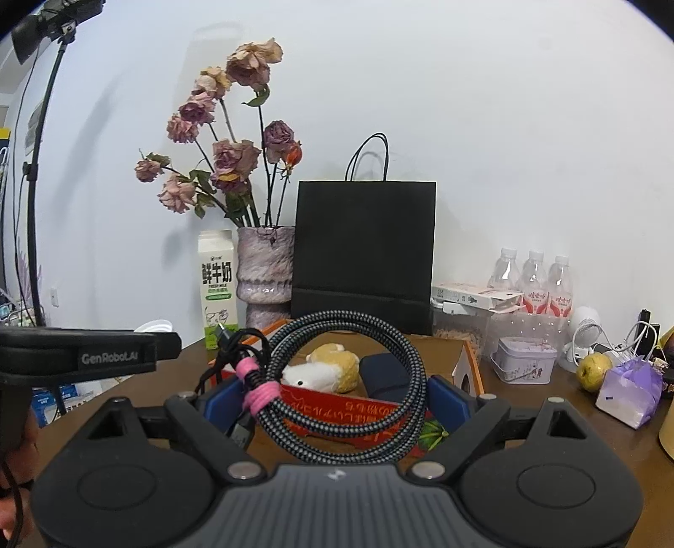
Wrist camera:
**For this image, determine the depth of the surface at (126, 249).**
84.2 cm from the camera.

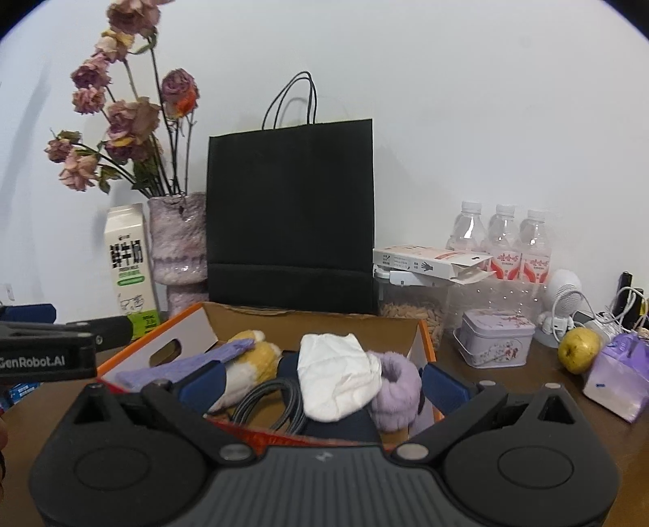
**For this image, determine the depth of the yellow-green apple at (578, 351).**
30.5 cm from the camera.

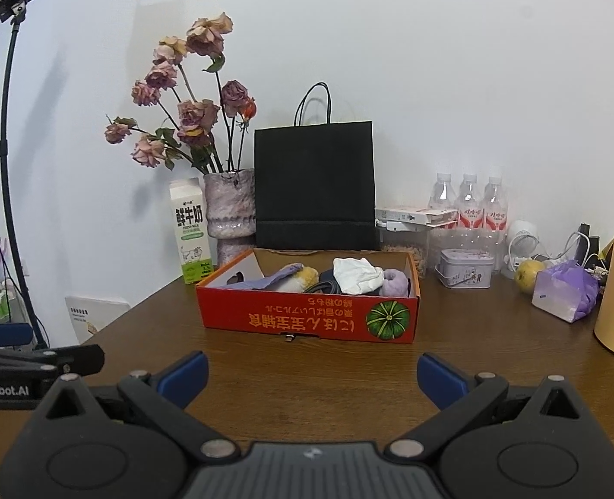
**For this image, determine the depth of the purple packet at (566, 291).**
41.5 cm from the camera.

